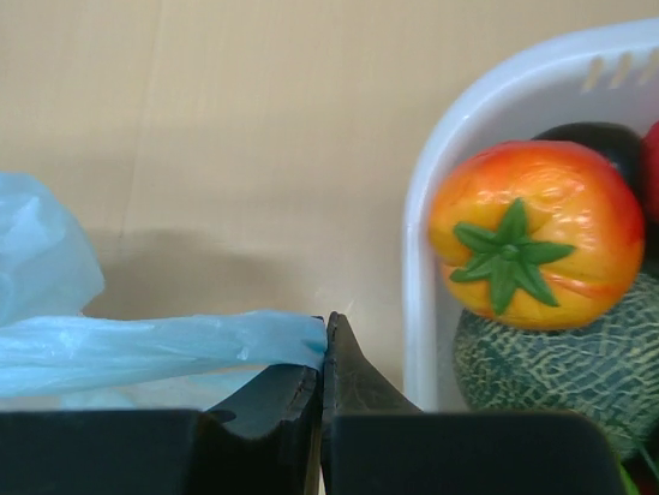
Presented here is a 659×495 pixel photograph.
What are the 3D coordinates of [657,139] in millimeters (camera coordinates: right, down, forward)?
(148, -49, 210)

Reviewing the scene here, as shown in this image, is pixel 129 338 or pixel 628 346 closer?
pixel 129 338

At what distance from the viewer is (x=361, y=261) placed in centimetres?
35.8

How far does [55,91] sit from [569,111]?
458 millimetres

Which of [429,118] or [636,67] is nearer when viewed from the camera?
[636,67]

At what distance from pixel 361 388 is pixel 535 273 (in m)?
0.10

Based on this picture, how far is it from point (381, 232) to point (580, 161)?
0.20 meters

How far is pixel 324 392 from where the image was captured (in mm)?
91

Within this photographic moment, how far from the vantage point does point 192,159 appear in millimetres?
413

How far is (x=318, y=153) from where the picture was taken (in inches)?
15.13

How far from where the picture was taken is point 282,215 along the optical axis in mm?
382

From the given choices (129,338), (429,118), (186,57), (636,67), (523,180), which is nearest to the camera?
(129,338)

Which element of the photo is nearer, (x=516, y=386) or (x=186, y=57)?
(x=516, y=386)

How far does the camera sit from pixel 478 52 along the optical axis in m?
0.37

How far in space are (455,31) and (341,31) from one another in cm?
9.3

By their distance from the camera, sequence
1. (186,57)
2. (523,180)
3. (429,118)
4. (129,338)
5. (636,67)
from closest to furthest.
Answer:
1. (129,338)
2. (523,180)
3. (636,67)
4. (429,118)
5. (186,57)

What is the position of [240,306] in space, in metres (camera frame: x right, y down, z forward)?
(-0.070, 0.047, 0.376)

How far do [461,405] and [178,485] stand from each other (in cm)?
23.0

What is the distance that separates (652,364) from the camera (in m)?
0.19

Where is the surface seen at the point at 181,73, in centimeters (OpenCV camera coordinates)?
(-13.2, -15.5, 43.4)

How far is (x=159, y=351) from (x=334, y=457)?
8.9 centimetres

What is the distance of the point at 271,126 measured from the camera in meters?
0.40

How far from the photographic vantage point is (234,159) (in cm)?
40.3
